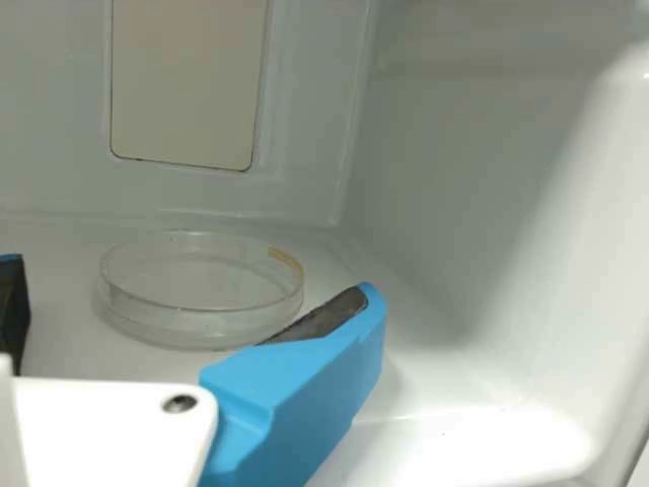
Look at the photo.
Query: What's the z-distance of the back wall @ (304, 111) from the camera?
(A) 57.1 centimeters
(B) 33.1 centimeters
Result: (B)
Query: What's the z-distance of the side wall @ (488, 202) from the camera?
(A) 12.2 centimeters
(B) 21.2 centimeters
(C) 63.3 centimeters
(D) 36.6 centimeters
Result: (B)
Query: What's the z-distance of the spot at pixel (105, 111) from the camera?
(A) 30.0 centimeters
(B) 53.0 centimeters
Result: (A)
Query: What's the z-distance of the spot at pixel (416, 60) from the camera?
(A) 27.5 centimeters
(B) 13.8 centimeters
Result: (A)
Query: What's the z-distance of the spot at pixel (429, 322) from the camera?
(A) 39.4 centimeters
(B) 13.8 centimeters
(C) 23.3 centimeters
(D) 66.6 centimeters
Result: (C)
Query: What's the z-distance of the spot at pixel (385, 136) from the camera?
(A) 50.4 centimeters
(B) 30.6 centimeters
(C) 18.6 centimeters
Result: (B)
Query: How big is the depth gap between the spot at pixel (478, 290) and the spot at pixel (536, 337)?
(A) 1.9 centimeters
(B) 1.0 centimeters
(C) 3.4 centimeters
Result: (C)
